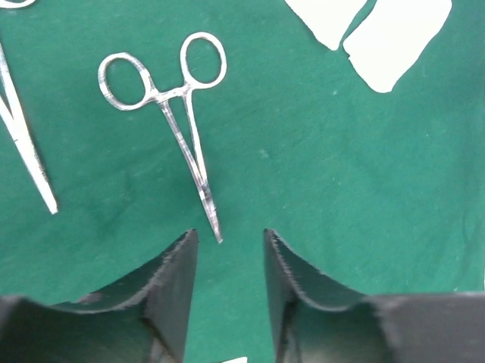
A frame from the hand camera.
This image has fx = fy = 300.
quick check: the scissors located at <154, 94> left or right of the tool tip
=> left
how far in front of the tool tip is the scissors located at <154, 94>, along the approach
Roughly is fine.
=> 6 centimeters
